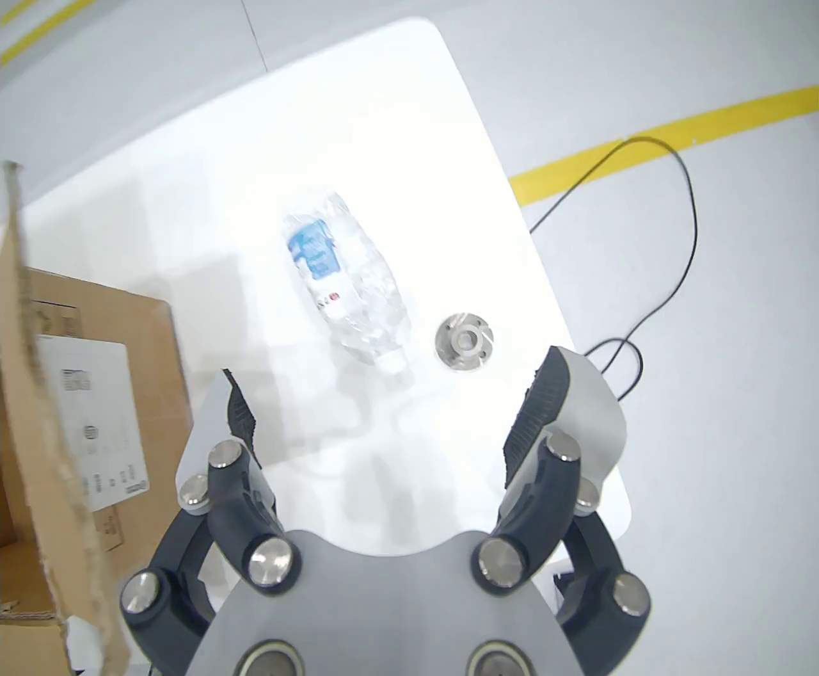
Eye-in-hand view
What's the physical length of the plastic bottle at (345, 287)? Give it in mm. Answer: 218 mm
Tell me the width of the round metal fitting at (464, 340) in the real world. Give it in mm. Answer: 57 mm
Determine the physical width of the plastic bottle at (345, 287). Give it in mm. Answer: 77 mm
how far is the round metal fitting at (464, 340) from the plastic bottle at (345, 287) in real life
Give it in mm. Answer: 126 mm
